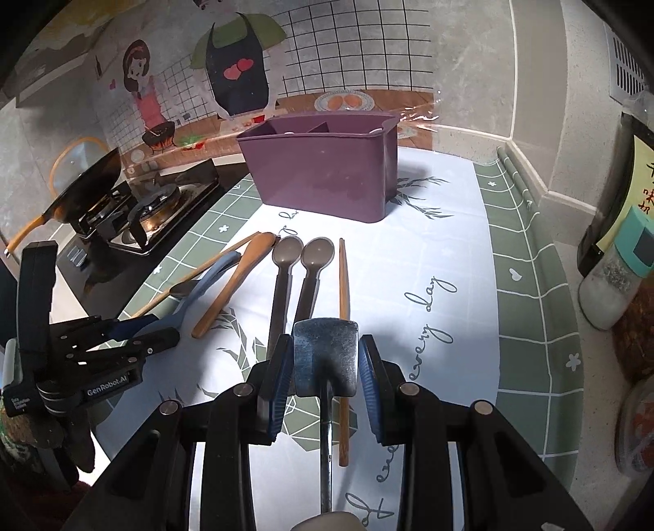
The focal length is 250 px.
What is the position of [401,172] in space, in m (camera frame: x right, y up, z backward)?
(0.116, 0.161, -0.348)

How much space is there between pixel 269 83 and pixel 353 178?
36.5 centimetres

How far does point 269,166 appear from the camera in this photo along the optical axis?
10.89 inches

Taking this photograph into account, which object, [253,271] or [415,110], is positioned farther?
[415,110]

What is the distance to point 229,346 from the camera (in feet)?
0.641

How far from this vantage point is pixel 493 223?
244mm

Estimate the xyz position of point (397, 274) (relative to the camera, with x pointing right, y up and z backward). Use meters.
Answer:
(0.064, 0.003, -0.220)

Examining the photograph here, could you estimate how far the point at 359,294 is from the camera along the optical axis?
0.212 meters

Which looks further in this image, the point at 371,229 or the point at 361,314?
the point at 371,229

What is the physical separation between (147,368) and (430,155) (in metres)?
0.506

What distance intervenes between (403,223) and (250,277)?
0.569 ft

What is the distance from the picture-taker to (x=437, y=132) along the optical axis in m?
0.358

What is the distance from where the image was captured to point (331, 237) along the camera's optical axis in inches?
10.54

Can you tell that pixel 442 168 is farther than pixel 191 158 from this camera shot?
No

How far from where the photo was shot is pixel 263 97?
42.3 cm

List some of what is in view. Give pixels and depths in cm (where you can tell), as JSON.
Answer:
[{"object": "wok", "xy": [82, 184]}, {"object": "metal spatula", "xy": [325, 355], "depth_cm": 11.9}, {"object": "purple divided utensil box", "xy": [322, 175], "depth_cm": 25.3}, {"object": "patterned mat", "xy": [531, 286], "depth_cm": 18.1}]

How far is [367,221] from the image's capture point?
0.898 feet

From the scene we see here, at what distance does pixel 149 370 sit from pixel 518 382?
314 mm
